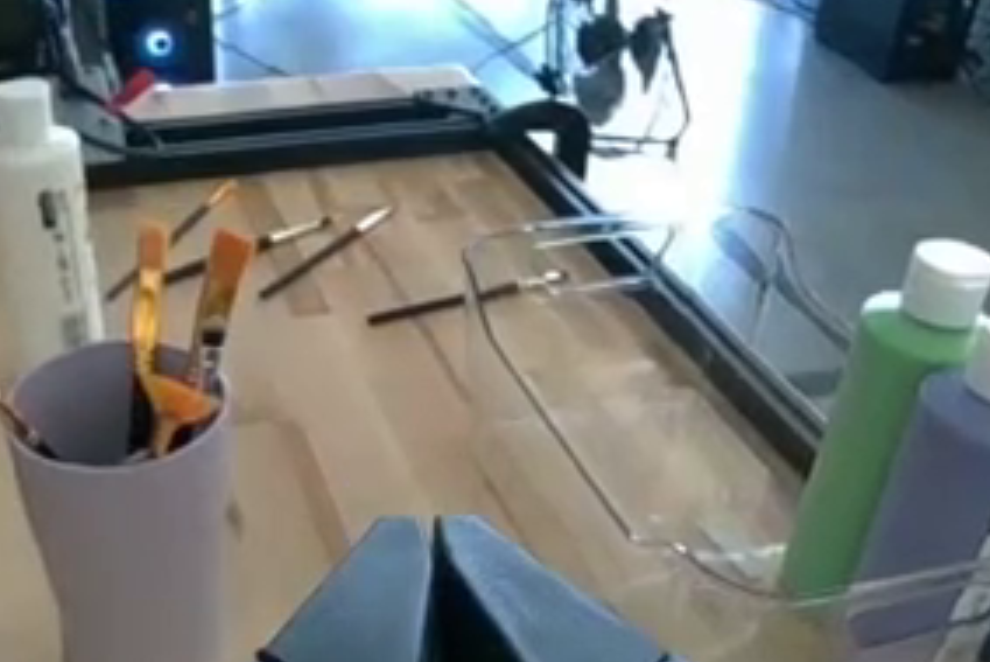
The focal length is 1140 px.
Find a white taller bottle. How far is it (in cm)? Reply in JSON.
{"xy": [26, 155], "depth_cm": 52.6}
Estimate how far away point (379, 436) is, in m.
0.583
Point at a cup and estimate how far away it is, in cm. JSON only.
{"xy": [127, 516], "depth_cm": 37.8}
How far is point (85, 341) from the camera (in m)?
0.582
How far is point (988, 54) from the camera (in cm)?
324.7
